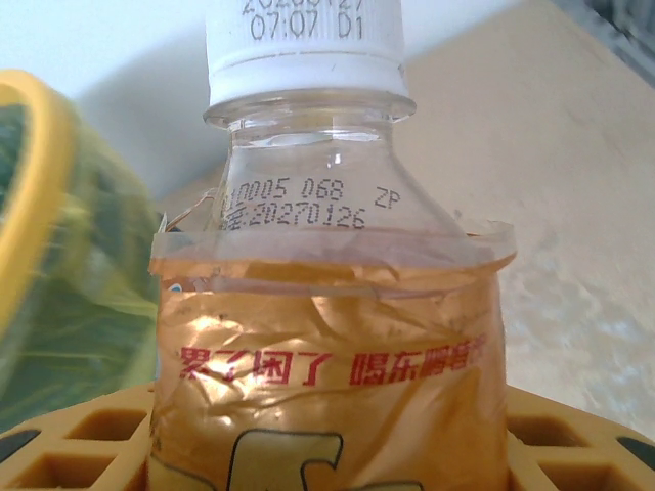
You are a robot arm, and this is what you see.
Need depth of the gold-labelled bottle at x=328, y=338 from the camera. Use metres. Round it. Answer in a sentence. The distance between the lens and the gold-labelled bottle at x=328, y=338 is 0.05 m.
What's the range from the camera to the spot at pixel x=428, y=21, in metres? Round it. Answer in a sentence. Along the camera's viewing axis, the spot at pixel x=428, y=21 is 0.52 m out.
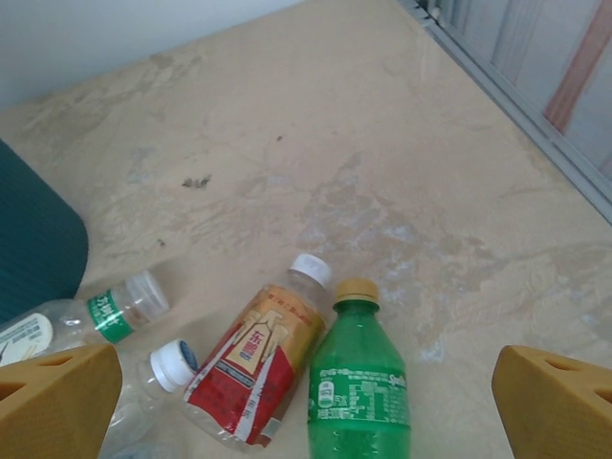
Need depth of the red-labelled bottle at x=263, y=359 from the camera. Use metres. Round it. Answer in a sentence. The distance between the lens and the red-labelled bottle at x=263, y=359 is 0.23 m.
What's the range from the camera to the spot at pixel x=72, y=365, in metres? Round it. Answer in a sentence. Along the camera's viewing axis, the spot at pixel x=72, y=365 is 0.08 m out.
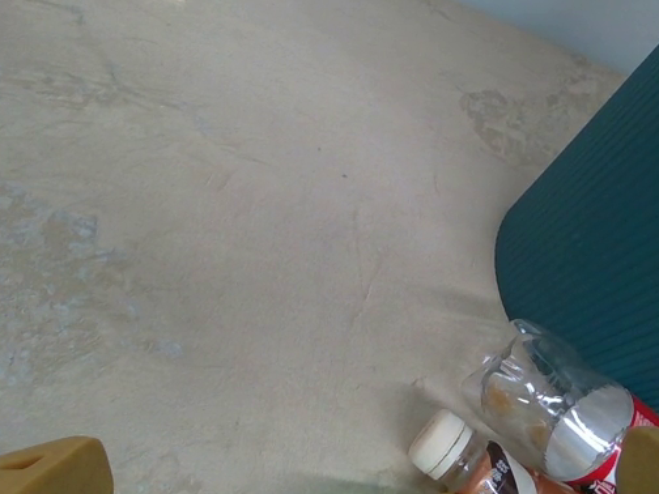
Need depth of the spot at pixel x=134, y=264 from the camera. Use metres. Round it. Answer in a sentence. The distance between the lens and the spot at pixel x=134, y=264 is 0.27 m.
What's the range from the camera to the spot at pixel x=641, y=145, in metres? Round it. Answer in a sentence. Along the camera's viewing axis, the spot at pixel x=641, y=145 is 0.24 m out.
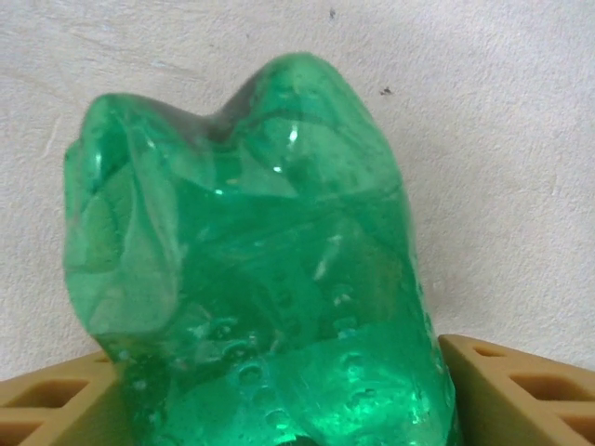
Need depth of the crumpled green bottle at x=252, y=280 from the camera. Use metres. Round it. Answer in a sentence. The distance between the lens and the crumpled green bottle at x=252, y=280 is 0.06 m.
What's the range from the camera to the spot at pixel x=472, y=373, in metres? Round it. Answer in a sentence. Along the camera's viewing axis, the spot at pixel x=472, y=373 is 0.07 m out.
